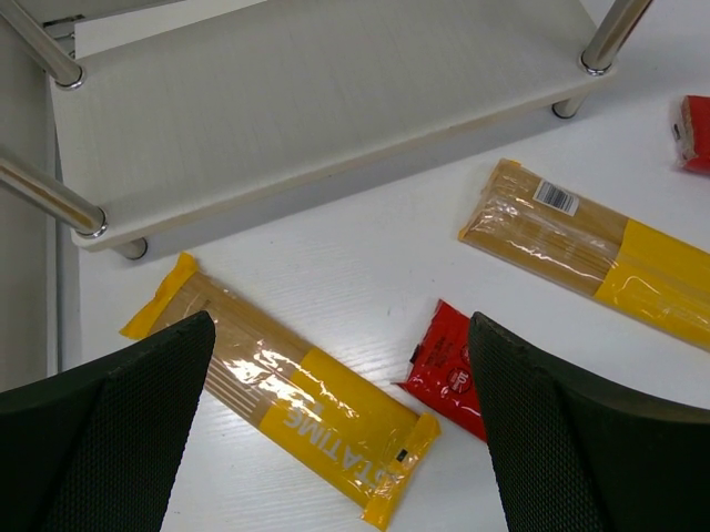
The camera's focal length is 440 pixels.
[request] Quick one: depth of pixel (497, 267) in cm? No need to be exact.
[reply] 41
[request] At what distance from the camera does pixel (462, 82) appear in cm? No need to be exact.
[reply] 39
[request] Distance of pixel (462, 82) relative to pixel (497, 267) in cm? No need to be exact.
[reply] 17
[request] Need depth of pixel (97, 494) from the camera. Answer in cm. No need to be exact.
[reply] 9
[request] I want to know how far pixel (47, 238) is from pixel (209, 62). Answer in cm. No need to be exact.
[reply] 26
